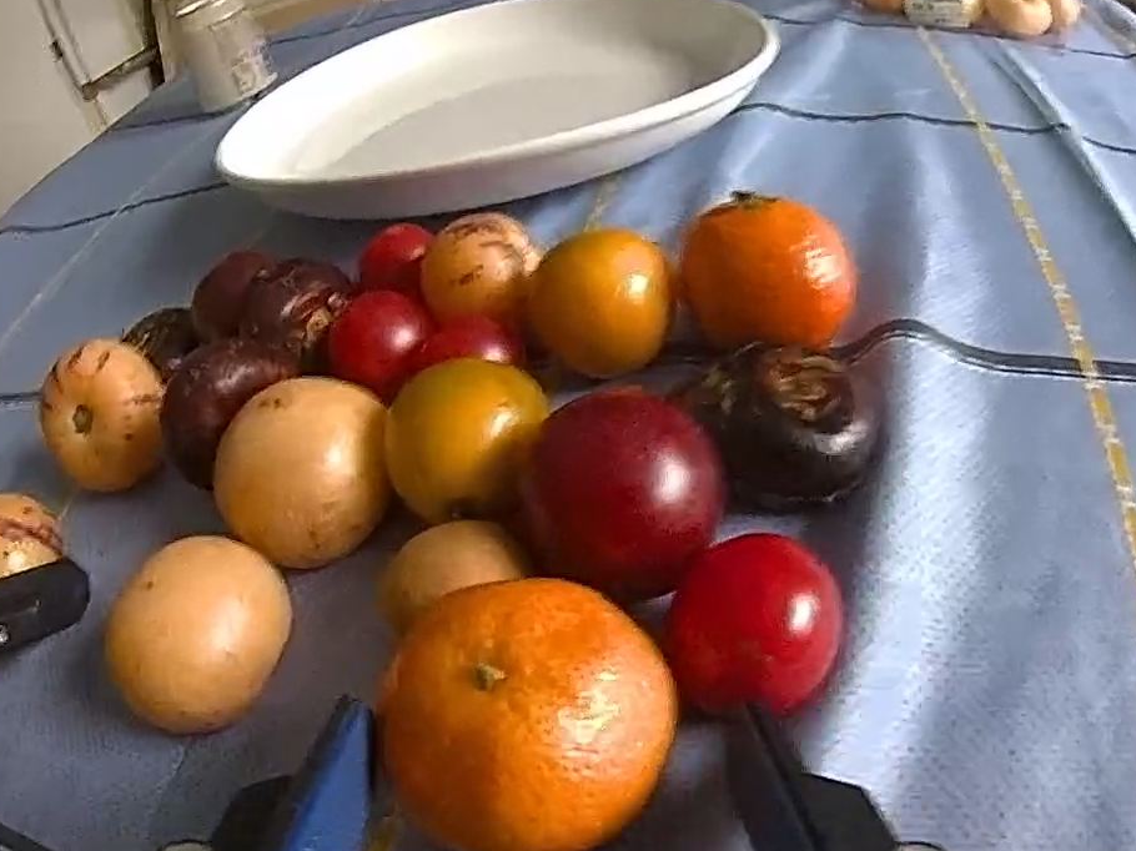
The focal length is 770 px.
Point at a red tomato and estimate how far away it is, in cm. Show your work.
Position in the image: (752, 624)
Edge pixels: (667, 620), (842, 626)
Size in pixels = √((842 - 667)² + (626 - 620)²) = 175 px
Physical size ≈ 3.0 cm
Distance from the camera = focal length · physical size / size in pixels = 770 · 3.0 / 175 = 13.2 cm
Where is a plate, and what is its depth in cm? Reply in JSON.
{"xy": [531, 94], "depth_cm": 33.2}
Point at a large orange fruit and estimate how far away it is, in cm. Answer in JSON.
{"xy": [531, 708], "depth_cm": 10.5}
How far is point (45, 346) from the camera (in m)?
0.299
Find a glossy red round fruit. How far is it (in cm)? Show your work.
Position in the image: (621, 483)
Edge pixels: (531, 454), (714, 530)
Size in pixels = √((714 - 531)² + (530 - 454)²) = 198 px
Physical size ≈ 3.7 cm
Distance from the camera = focal length · physical size / size in pixels = 770 · 3.7 / 198 = 14.4 cm
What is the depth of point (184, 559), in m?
0.149
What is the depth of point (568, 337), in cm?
18.5
